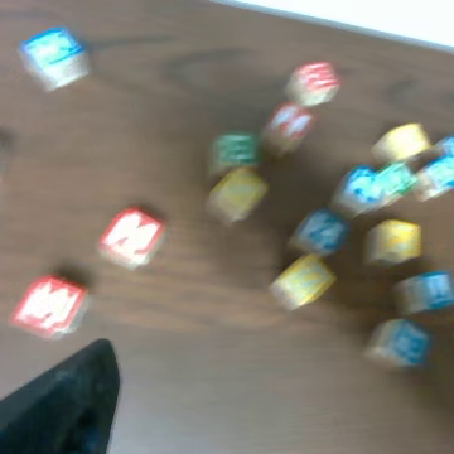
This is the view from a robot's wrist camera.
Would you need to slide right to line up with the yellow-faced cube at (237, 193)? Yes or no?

no

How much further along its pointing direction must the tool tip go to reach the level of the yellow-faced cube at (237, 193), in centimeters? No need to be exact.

Around 26cm forward.

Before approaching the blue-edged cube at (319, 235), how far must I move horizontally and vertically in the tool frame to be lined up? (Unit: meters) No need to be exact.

Shift 0.03m right and 0.10m down.

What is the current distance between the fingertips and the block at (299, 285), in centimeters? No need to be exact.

Something like 24cm.

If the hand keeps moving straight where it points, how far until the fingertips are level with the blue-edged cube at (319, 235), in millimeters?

Estimated 273mm.

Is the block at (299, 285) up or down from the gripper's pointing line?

It's down.

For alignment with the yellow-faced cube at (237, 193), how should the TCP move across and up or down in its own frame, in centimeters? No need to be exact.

It's 4cm left and 5cm down.

